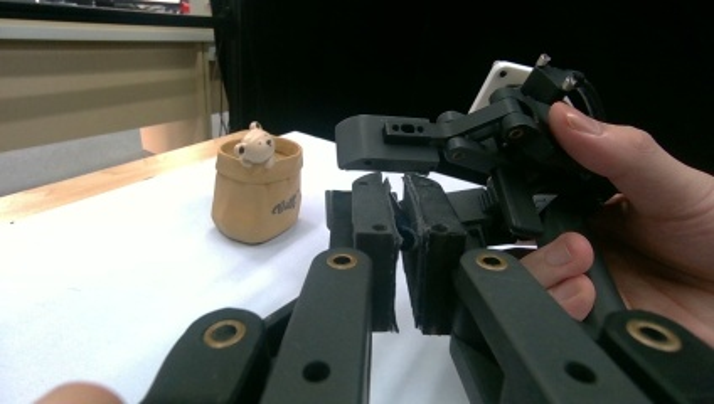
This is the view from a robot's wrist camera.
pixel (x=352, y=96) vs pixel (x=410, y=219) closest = Pixel (x=410, y=219)
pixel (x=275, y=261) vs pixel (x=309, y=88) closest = Pixel (x=275, y=261)
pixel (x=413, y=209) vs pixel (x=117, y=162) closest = Pixel (x=413, y=209)
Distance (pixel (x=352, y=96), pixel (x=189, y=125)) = 1.149 m
